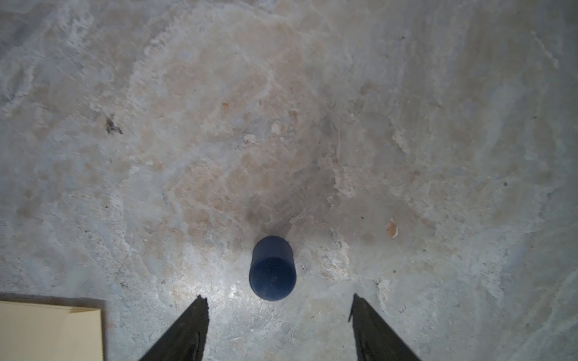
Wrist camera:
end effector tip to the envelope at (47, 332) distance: 6 in
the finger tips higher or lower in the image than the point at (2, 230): lower
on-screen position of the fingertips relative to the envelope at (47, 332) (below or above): above
